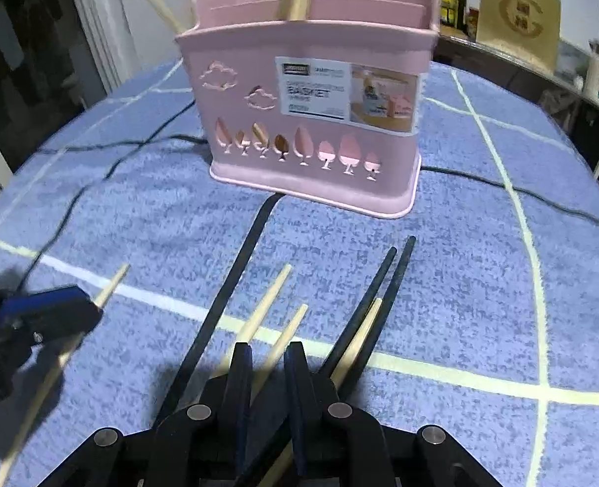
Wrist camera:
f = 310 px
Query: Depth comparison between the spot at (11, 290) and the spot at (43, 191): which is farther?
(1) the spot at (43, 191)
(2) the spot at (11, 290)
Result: (1) the spot at (43, 191)
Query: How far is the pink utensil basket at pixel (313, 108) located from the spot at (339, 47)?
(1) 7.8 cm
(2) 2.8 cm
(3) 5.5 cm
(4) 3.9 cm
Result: (4) 3.9 cm
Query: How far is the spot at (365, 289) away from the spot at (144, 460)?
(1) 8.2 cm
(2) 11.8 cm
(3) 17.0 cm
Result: (2) 11.8 cm
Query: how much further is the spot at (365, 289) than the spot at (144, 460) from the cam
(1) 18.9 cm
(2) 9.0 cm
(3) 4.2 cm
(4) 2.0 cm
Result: (2) 9.0 cm
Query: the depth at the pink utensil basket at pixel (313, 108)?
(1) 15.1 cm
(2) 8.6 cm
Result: (1) 15.1 cm
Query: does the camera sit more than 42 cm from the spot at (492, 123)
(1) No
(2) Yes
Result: (1) No
